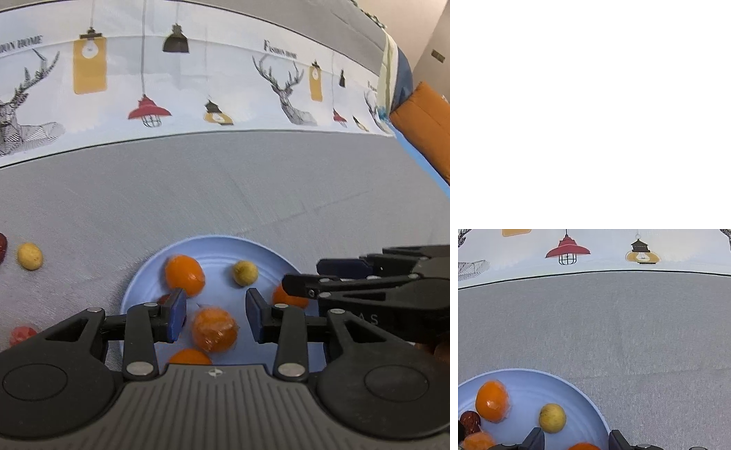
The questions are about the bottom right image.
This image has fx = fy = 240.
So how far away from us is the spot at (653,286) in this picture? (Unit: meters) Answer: about 0.379 meters
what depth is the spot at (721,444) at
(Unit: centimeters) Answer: about 20.6 centimeters
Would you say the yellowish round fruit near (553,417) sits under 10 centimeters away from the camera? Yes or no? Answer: no
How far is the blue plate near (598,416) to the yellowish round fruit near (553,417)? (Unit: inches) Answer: about 1.6 inches
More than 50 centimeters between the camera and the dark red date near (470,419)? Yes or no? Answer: no
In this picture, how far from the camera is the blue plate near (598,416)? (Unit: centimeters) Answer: about 20.5 centimeters
